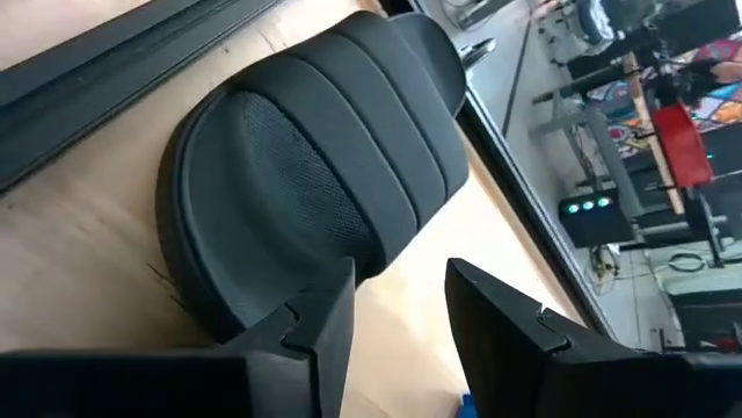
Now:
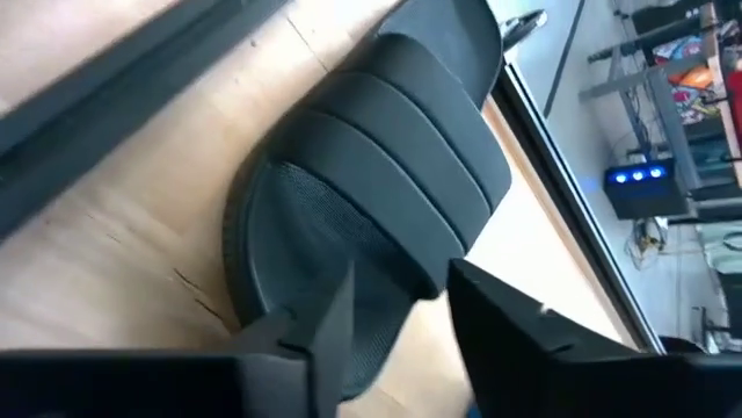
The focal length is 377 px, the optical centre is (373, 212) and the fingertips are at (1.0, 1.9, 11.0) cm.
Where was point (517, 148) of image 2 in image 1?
[480, 162]
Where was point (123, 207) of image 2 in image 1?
[93, 198]
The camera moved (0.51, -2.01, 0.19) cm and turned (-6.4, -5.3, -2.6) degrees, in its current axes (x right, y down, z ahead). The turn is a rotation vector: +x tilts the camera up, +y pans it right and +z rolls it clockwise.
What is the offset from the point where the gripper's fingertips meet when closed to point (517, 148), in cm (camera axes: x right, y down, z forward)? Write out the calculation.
Match in image 1: (480, 162)
Lens distortion: small
Corrected for the turn = (480, 162) rotated by (6.4, 5.3, 2.6) degrees = (525, 122)
Shift in y = 122 - 148 = -26 px
Pixels from centre = 122 - 212 = -90 px
Depth = (focal length × move down - pixels from centre × move ahead) / shift = (377 × (-2.01) - (-90) × 0.19) / (-26) = (-757.77 - (-17.1)) / (-26) = -740.67 / (-26) = 28.5 cm
Right of the camera = (x - centre x) × depth / focal length = (517 - 373) × 28.5 / 377 = 10.9 cm
Down from the camera = (y - centre y) × depth / focal length = (148 - 212) × 28.5 / 377 = -4.8 cm
From the fingertips = (right, down, depth) - fingertips = (10.9, -4.8, 28.5) - (1.0, 1.9, 11.0) = (9.9, -6.7, 17.5) cm
Between the fingers? no
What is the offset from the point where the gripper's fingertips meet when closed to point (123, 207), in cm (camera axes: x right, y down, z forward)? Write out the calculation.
Match in image 1: (93, 198)
Lens distortion: small
Corrected for the turn = (93, 198) rotated by (6.4, 5.3, 2.6) degrees = (143, 146)
Shift in y = 146 - 207 = -61 px
Pixels from centre = 146 - 212 = -66 px
Depth = (focal length × move down - pixels from centre × move ahead) / shift = (377 × (-2.01) - (-66) × 0.19) / (-61) = (-757.77 - (-12.54)) / (-61) = -745.23 / (-61) = 12.2 cm
Right of the camera = (x - centre x) × depth / focal length = (123 - 373) × 12.2 / 377 = -8.1 cm
Down from the camera = (y - centre y) × depth / focal length = (207 - 212) × 12.2 / 377 = -0.2 cm
From the fingertips = (right, down, depth) - fingertips = (-8.1, -0.2, 12.2) - (1.0, 1.9, 11.0) = (-9.1, -2.1, 1.2) cm
Between the fingers? no
